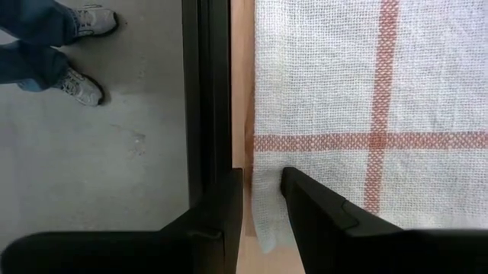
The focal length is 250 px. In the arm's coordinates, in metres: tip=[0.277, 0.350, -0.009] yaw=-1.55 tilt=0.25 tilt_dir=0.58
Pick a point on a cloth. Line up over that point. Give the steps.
Cloth: pixel (371, 68)
Going straight down, the gripper lands at: (265, 179)
Offset right in the image ≈ 0.041 m
Offset up in the image ≈ 0.047 m
Image right, in the arm's axes = (cos(yaw), sin(yaw)) = (cos(-1.55), sin(-1.55)) = (0.021, -1.000)
Image up, in the arm's axes = (-sin(yaw), cos(yaw)) = (1.000, 0.021)
Move = offset right * image right + offset up * image up = 0.041 * (0.021, -1.000) + 0.047 * (1.000, 0.021) = (0.048, -0.040) m
New position = tip + move = (0.277, 0.350) + (0.048, -0.040) = (0.325, 0.310) m
Length of the move = sqrt(0.048^2 + (-0.040)^2) = 0.062 m
Lined up before the move (within 0.02 m)? 0.062 >= 0.02, so no
